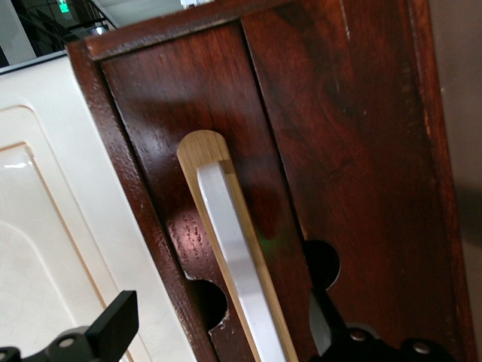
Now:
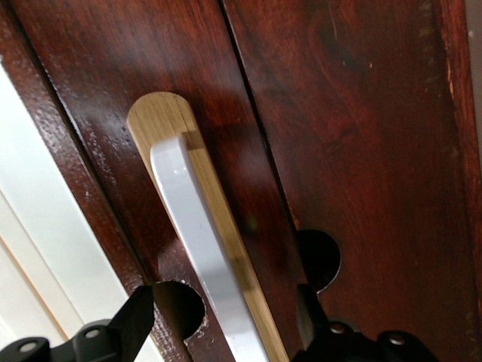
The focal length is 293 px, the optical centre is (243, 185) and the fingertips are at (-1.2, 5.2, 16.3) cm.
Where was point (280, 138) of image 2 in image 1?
[293, 167]
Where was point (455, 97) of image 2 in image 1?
[432, 137]
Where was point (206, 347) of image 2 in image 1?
[227, 337]
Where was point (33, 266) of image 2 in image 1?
[94, 263]
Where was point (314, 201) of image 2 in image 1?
[319, 217]
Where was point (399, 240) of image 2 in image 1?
[388, 251]
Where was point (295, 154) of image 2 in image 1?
[305, 179]
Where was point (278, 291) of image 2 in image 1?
[288, 291]
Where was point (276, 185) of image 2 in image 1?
[289, 204]
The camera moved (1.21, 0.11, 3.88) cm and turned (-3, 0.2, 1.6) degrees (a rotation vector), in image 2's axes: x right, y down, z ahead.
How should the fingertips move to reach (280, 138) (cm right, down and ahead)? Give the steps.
Same point in image 1: (293, 167)
Lens distortion: small
Corrected for the turn = (293, 167) rotated by (3, -0.2, -1.6) degrees = (291, 150)
Parallax in y = 150 − 138 = 12 px
Pixels from centre = 150 − 185 = -35 px
Depth = (focal length × move down − pixels from centre × move ahead) / parallax = (293 × 0.11 − (-35) × 3.88) / 12 = (32.23 − (-135.8)) / 12 = 168.03 / 12 = 14.0 cm
Right of the camera = (x − centre x) × depth / focal length = (280 − 243) × 14.0 / 293 = 1.8 cm
Down from the camera = (y − centre y) × depth / focal length = (138 − 185) × 14.0 / 293 = -2.2 cm
Offset = (right, down, depth) − fingertips = (1.8, -2.2, 14.0) − (-1.2, 5.2, 16.3) = (3.0, -7.4, -2.3) cm
Would the fingertips close on that exact spot? no
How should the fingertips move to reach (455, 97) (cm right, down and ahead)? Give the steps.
Same point in image 1: (432, 137)
Lens distortion: small
Corrected for the turn = (432, 137) rotated by (3, -0.2, -1.6) degrees = (431, 116)
Parallax in x = 431 − 455 = -24 px
Pixels from centre = 431 − 243 = 188 px
Depth = (focal length × move right − pixels from centre × move ahead) / parallax = (293 × 1.21 − 188 × 3.88) / (-24) = (354.53 − 729.44) / (-24) = -374.91 / (-24) = 15.6 cm
Right of the camera = (x − centre x) × depth / focal length = (455 − 243) × 15.6 / 293 = 11.3 cm
Down from the camera = (y − centre y) × depth / focal length = (97 − 185) × 15.6 / 293 = -4.7 cm
Offset = (right, down, depth) − fingertips = (11.3, -4.7, 15.6) − (-1.2, 5.2, 16.3) = (12.5, -9.9, -0.7) cm
Would the fingertips close on that exact spot? no
